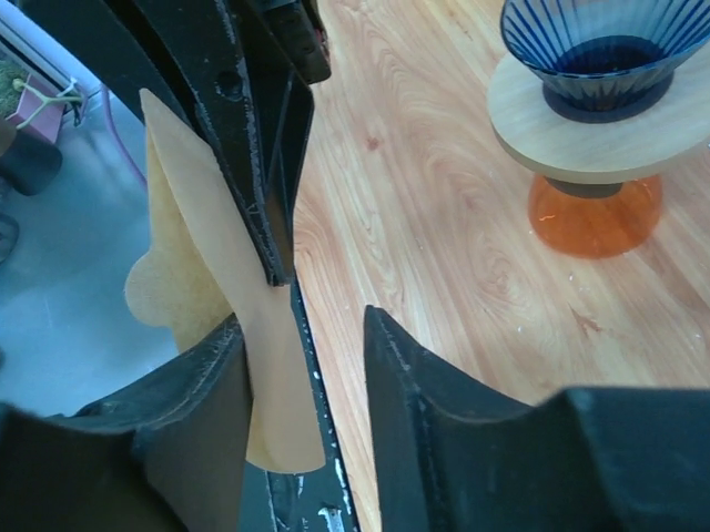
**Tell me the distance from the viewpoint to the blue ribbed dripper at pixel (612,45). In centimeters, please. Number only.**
26.1

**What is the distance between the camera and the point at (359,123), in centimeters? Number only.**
51.1

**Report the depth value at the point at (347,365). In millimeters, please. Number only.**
400

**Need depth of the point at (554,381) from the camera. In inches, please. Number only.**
13.5

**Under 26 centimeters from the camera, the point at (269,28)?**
Yep

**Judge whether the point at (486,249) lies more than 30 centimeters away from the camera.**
Yep

